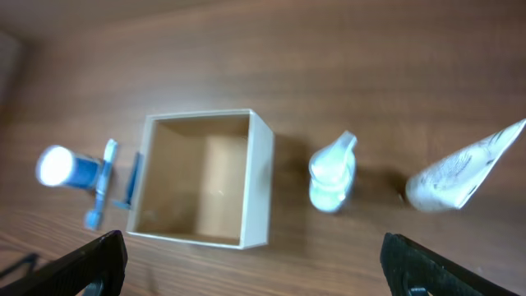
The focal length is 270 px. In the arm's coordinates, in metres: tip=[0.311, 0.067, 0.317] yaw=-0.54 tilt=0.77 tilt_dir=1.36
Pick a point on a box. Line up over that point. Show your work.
Box: at (201, 205)
Spot straight below the gripper: (327, 231)
Offset right in the image ≈ -0.218 m
Offset up in the image ≈ 0.043 m
Image right, in the arm's axes = (cos(yaw), sin(yaw)) = (cos(-0.54), sin(-0.54)) = (0.858, -0.514)
Image up, in the arm's axes = (-sin(yaw), cos(yaw)) = (0.514, 0.858)
Move = offset right * image right + offset up * image up = -0.218 * (0.858, -0.514) + 0.043 * (0.514, 0.858) = (-0.165, 0.149) m
New position = tip + move = (0.311, 0.067) + (-0.165, 0.149) = (0.146, 0.216) m
Distance to move = sqrt((-0.165)^2 + 0.149^2) = 0.222 m
Lined up before moving (within 0.02 m)? 0.222 >= 0.02, so no
